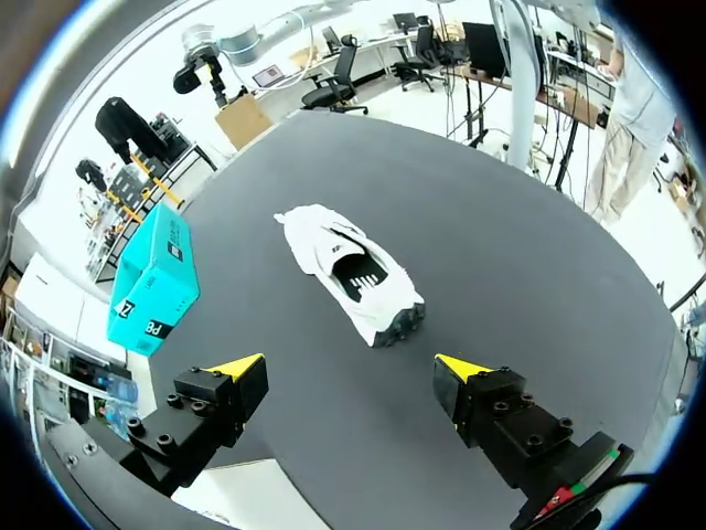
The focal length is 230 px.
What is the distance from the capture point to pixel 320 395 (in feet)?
0.945

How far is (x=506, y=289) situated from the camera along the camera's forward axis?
0.274 meters

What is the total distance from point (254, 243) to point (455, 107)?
2.576 meters

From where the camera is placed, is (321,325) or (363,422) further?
(321,325)

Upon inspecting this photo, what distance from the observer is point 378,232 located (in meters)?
0.391

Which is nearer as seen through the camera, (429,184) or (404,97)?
(429,184)

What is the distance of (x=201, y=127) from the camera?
2.093 m

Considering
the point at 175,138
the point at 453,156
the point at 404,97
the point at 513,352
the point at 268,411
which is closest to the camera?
the point at 513,352

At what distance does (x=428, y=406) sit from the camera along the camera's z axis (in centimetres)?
24.0

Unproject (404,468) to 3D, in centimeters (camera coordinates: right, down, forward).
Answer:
(6.6, 24.4, 20.5)

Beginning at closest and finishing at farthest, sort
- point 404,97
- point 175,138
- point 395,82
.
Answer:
point 175,138 → point 404,97 → point 395,82

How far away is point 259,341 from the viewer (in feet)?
1.186

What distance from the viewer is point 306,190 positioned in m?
0.521

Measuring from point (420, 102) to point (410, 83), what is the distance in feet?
2.979

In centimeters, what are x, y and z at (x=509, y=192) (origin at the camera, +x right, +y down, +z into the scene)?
(29.3, -14.5, 34.1)

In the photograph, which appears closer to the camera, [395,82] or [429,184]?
[429,184]

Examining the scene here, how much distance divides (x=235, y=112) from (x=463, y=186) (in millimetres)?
2369

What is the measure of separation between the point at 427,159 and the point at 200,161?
3191 millimetres

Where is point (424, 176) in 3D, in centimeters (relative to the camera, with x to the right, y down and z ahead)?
(14.7, -18.9, 42.3)

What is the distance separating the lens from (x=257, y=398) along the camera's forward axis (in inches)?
3.61

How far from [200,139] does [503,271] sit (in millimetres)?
3344

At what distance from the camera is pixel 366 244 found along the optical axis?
279mm

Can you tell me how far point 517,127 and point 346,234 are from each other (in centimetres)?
81.4
